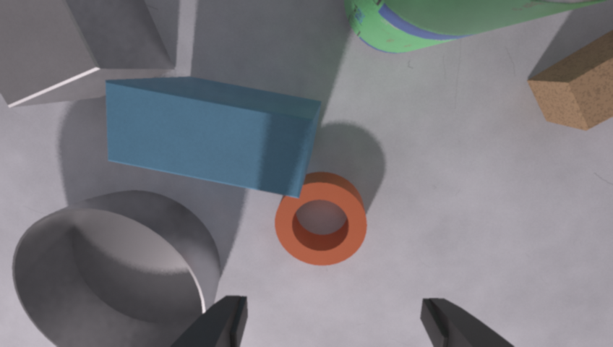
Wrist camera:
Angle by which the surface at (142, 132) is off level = 0 degrees
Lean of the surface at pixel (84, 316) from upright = 9 degrees
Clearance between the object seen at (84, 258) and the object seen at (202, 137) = 4.1 centimeters
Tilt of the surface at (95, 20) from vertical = 0 degrees
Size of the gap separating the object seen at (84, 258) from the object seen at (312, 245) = 4.4 centimeters
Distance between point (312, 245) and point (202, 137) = 10.0 centimeters
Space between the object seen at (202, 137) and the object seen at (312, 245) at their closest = 1.2 centimeters
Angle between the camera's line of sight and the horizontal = 71 degrees
